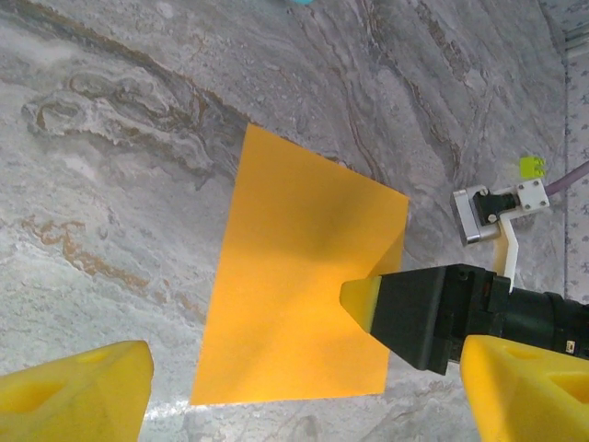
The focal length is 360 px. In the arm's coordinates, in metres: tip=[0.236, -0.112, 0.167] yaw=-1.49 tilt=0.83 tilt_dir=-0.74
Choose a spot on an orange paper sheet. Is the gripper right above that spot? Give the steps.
Orange paper sheet: pixel (314, 226)
Where the gripper would land: (143, 297)
Offset right in the image ≈ 0.133 m
Offset up in the image ≈ 0.048 m
Image right, in the arm's axes = (cos(yaw), sin(yaw)) = (cos(-1.49), sin(-1.49)) = (0.081, -0.997)
Image up, in the arm's axes = (-sin(yaw), cos(yaw)) = (0.997, 0.081)
Move = offset right * image right + offset up * image up = 0.133 * (0.081, -0.997) + 0.048 * (0.997, 0.081) = (0.059, -0.129) m
New position = tip + move = (0.236, -0.112) + (0.059, -0.129) = (0.295, -0.241) m
Distance to move = sqrt(0.059^2 + (-0.129)^2) = 0.142 m
Lined up (within 0.02 m)? 0.142 >= 0.02, so no
